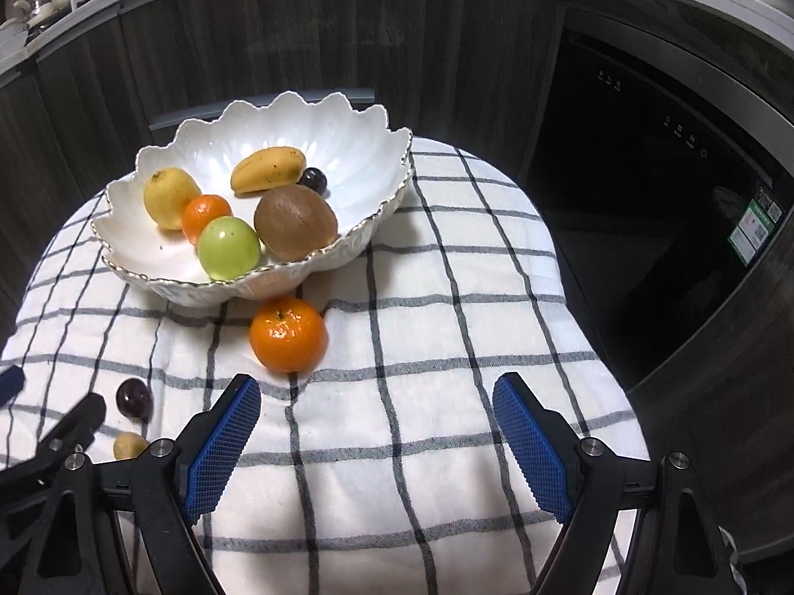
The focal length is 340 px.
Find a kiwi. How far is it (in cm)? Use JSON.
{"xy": [295, 223], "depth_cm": 23.0}
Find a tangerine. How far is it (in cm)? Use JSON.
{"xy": [288, 335], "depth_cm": 19.2}
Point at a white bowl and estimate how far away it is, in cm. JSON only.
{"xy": [365, 160], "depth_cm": 31.6}
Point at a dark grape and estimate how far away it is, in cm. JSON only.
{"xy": [313, 177], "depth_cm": 29.7}
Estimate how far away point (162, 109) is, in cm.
65.5
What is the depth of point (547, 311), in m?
0.24
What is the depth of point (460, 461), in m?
0.17
